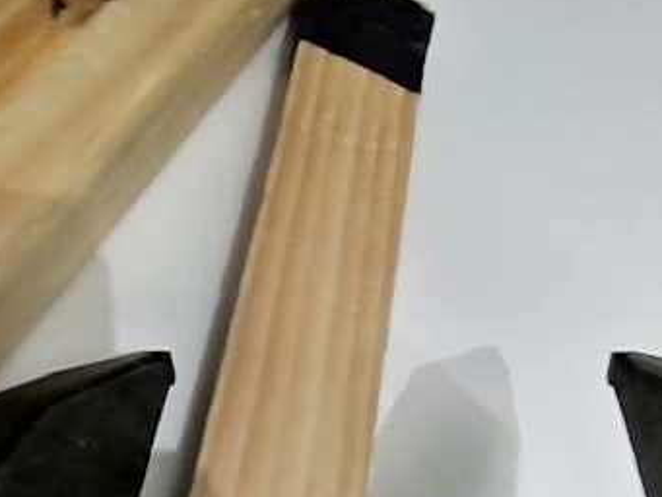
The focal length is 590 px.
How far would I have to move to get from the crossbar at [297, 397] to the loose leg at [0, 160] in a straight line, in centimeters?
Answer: 6 centimeters.
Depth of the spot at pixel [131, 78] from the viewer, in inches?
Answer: 4 inches.
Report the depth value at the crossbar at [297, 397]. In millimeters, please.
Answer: 99 millimeters.
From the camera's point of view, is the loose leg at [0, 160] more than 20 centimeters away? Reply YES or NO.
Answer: NO.
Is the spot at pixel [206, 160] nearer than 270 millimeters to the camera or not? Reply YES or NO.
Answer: YES.
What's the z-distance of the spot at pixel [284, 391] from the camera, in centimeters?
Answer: 10 centimeters.
